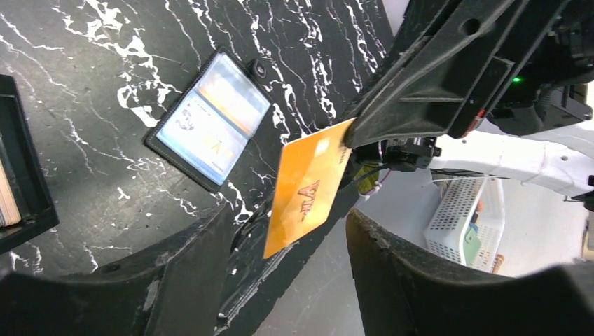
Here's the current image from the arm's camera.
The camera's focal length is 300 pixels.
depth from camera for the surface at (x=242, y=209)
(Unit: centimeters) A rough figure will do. 41
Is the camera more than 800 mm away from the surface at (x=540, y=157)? no
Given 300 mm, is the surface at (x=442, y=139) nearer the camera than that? no
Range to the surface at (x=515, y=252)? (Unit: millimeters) 1743
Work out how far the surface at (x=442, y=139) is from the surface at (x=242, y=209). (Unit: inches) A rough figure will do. 12
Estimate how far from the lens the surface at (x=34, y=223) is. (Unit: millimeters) 225
